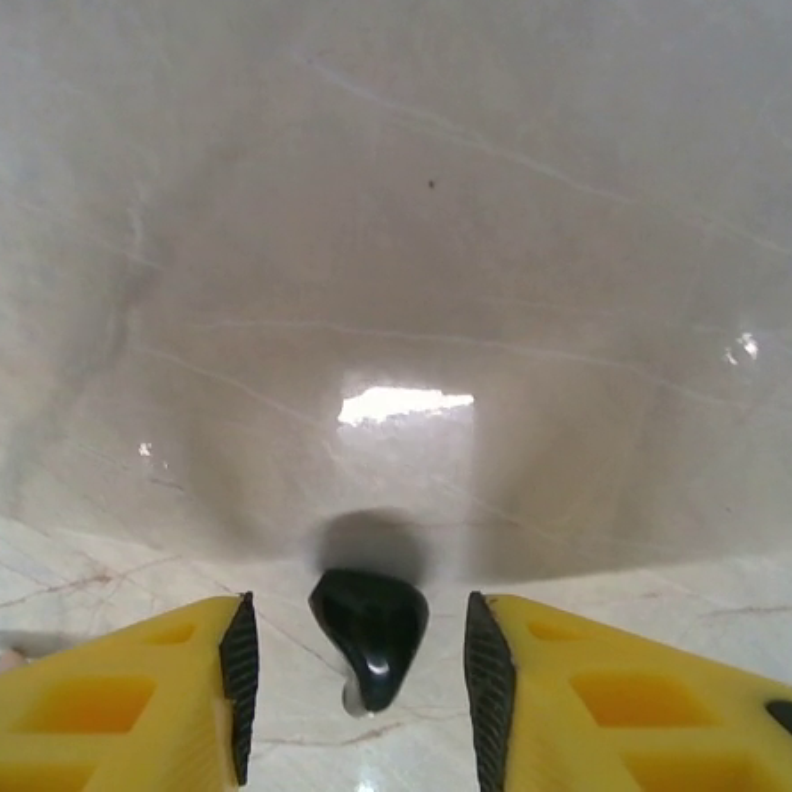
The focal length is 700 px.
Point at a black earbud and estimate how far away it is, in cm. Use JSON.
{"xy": [371, 629], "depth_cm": 9.4}
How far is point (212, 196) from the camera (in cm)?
7.4
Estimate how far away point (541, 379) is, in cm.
8.1
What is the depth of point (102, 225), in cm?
7.6
